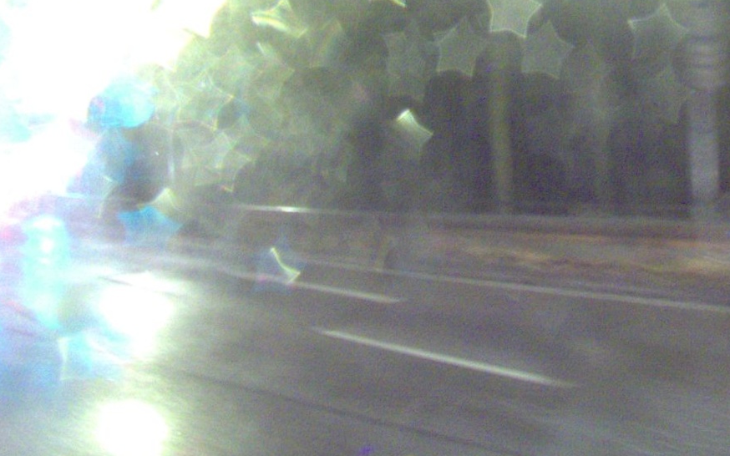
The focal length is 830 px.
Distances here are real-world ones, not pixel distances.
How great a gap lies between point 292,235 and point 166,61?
48.6 feet

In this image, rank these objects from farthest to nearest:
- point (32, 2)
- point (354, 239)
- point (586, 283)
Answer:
point (32, 2) → point (354, 239) → point (586, 283)

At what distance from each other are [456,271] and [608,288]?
2646 mm

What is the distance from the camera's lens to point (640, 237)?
389 inches

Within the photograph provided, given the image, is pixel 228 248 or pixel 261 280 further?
pixel 228 248

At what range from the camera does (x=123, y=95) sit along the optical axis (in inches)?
1436

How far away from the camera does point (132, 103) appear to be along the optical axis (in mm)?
34483

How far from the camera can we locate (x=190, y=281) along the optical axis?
12205mm

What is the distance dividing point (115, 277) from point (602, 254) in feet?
23.2

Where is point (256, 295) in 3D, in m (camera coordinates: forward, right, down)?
(10.49, -1.31, 0.79)

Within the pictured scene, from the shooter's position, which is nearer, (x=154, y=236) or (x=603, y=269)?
(x=603, y=269)

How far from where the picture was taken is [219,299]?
10135 mm

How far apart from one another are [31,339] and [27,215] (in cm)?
713

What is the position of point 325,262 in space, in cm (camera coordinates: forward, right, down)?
(1425, -63, 56)

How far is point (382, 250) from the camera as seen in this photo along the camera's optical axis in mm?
13720

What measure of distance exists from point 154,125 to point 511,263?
2557 centimetres

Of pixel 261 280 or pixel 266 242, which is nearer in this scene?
pixel 261 280

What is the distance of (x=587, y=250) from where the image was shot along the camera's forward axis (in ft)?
39.9

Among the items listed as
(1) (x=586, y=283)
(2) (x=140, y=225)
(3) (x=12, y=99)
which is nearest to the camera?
(1) (x=586, y=283)

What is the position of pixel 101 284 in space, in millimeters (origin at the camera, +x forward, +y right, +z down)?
(12097, -3624, 739)

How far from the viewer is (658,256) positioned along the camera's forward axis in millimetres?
10031

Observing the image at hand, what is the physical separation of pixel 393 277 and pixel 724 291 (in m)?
4.78

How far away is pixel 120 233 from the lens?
2279cm
